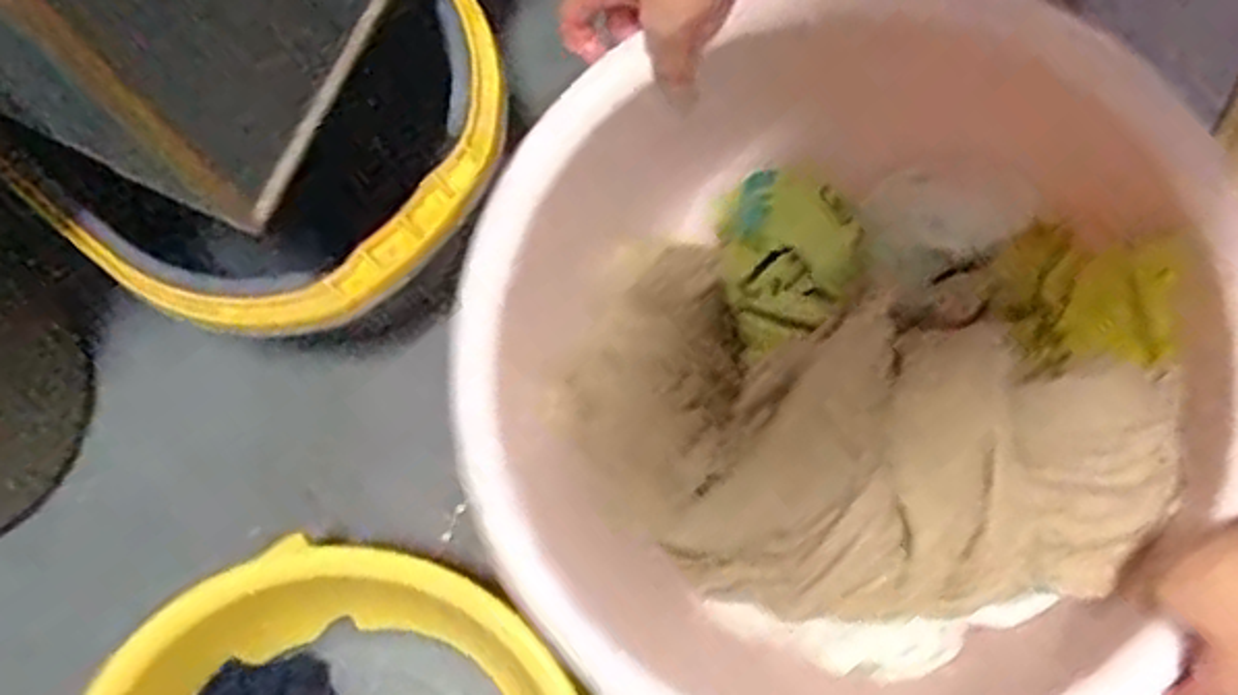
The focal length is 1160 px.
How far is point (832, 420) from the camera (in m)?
0.54
